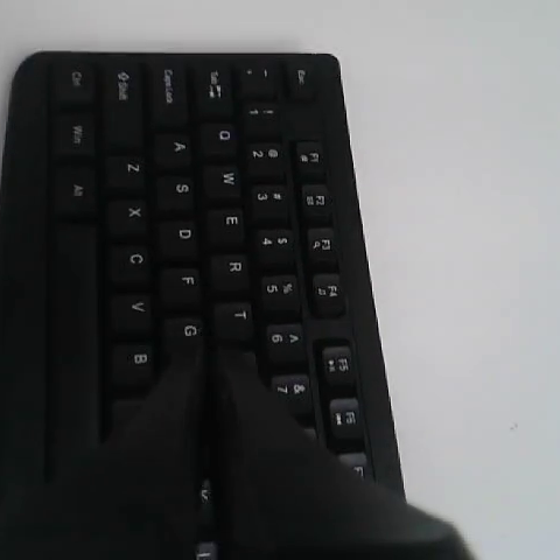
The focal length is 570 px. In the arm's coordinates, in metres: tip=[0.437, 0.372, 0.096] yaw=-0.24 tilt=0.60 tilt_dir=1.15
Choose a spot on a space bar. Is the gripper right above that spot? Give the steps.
Space bar: pixel (74, 387)
Spot straight below the gripper: (164, 406)
Offset right in the image ≈ -0.033 m
Offset up in the image ≈ 0.006 m
Image right, in the arm's axes = (cos(yaw), sin(yaw)) = (cos(-0.24), sin(-0.24)) = (0.971, -0.238)
Image up, in the arm's axes = (-sin(yaw), cos(yaw)) = (0.238, 0.971)
Move = offset right × image right + offset up × image up = -0.033 × (0.971, -0.238) + 0.006 × (0.238, 0.971) = (-0.031, 0.014) m
Target = tip + move = (0.437, 0.372) + (-0.031, 0.014) = (0.406, 0.386) m
Length of the move = √((-0.031)² + 0.014²) = 0.034 m
Lined up (within 0.02 m)? 0.034 ≥ 0.02, so no
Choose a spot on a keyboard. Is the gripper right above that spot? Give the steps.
Keyboard: pixel (180, 193)
Spot straight below the gripper: (164, 406)
Offset right in the image ≈ 0.003 m
Offset up in the image ≈ 0.081 m
Image right, in the arm's axes = (cos(yaw), sin(yaw)) = (cos(-0.24), sin(-0.24)) = (0.971, -0.238)
Image up, in the arm's axes = (-sin(yaw), cos(yaw)) = (0.238, 0.971)
Move = offset right × image right + offset up × image up = 0.003 × (0.971, -0.238) + 0.081 × (0.238, 0.971) = (0.022, 0.078) m
Target = tip + move = (0.437, 0.372) + (0.022, 0.078) = (0.459, 0.450) m
Length of the move = √(0.022² + 0.078²) = 0.081 m
Lined up (within 0.02 m)? 0.081 ≥ 0.02, so no
